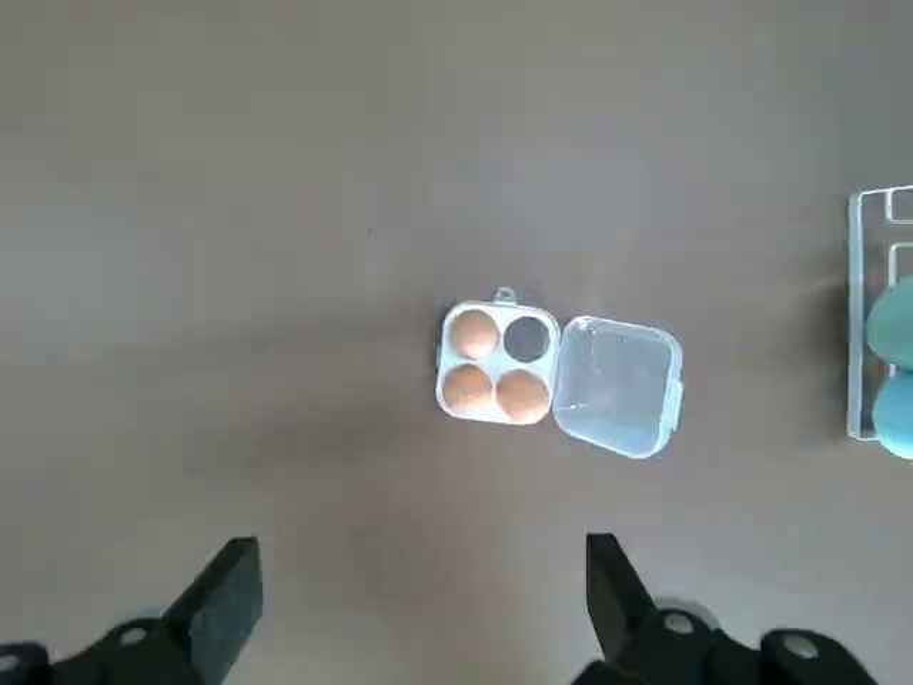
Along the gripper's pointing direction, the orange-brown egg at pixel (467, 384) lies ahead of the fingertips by 0.31 meters.
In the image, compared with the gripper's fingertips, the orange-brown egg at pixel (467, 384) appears higher.
